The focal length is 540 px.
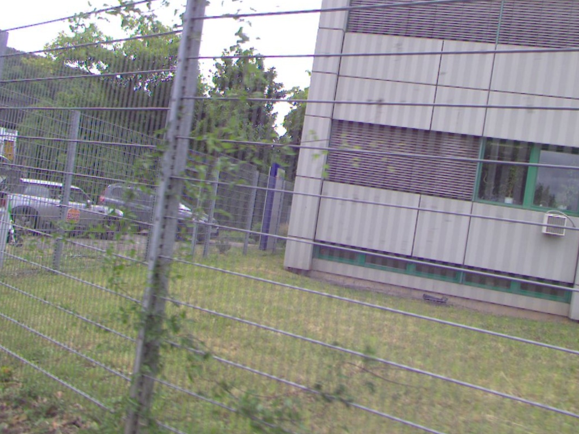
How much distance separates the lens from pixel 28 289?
276 inches

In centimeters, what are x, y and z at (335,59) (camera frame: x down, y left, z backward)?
(-66, -20, -235)

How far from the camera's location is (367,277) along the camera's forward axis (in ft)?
48.4

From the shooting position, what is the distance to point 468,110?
201 centimetres

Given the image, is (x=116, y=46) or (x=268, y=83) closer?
(x=268, y=83)

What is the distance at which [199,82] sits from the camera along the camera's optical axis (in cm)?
278

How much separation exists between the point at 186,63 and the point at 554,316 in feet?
43.0

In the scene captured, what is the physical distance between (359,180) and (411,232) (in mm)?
2042

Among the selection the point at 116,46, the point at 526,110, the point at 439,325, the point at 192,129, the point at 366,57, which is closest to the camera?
the point at 526,110

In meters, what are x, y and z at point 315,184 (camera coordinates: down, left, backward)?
(-0.85, -0.75, -14.96)

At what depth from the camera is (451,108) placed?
204 centimetres

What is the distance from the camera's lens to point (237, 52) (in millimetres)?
2656

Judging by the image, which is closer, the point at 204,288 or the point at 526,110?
the point at 526,110

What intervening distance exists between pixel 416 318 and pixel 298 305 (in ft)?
6.78

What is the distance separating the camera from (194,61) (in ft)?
9.31

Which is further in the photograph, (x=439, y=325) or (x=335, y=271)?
(x=335, y=271)

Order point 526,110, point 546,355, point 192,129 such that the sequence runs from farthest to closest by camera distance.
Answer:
point 546,355, point 192,129, point 526,110

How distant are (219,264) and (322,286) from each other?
8.18 feet

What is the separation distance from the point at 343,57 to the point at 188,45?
3.14 feet

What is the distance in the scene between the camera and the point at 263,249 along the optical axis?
17.4 metres

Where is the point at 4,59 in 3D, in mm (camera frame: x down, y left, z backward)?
(-1151, 2157, -4345)

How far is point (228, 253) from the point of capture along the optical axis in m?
16.2

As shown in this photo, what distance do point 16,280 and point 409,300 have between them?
8.48 metres
